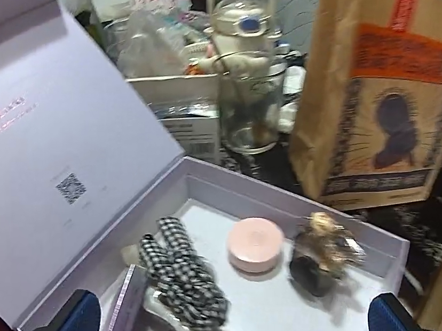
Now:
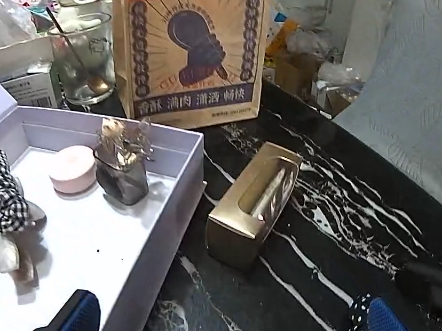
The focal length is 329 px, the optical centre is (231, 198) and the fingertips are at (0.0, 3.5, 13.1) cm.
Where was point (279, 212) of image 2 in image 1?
out of view
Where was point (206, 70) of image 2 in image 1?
[398, 155]
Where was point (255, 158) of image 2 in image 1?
out of view
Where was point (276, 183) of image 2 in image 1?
out of view
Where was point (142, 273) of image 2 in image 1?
out of view
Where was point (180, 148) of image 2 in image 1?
[386, 251]
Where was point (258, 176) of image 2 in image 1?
out of view
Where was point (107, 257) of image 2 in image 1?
out of view
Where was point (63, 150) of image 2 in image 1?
[243, 220]
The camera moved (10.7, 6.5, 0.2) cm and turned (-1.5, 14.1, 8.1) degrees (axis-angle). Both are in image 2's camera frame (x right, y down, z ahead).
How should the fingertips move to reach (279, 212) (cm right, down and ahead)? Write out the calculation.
Same point in image 1: out of view, so can't triangulate
Depth ≈ 25.4 cm
Right of the camera = (x - centre x) × depth / focal length = (279 - 231) × 25.4 / 329 = 3.7 cm
Down from the camera = (y - centre y) × depth / focal length = (212 - 198) × 25.4 / 329 = 1.1 cm
Offset = (right, down, depth) - fingertips = (3.7, 1.1, 25.4) - (0.0, 3.5, 13.1) = (3.7, -2.4, 12.3) cm
Between the fingers? no
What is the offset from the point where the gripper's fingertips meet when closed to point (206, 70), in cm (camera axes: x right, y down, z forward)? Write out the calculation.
Same point in image 1: (398, 155)
Lens distortion: too large to triangulate
Depth ≈ 32.0 cm
Right of the camera ≈ -2.6 cm
Down from the camera ≈ -13.3 cm
Offset = (right, down, depth) - fingertips = (-2.6, -13.3, 32.0) - (0.0, 3.5, 13.1) = (-2.6, -16.8, 18.9) cm
Between the fingers? no
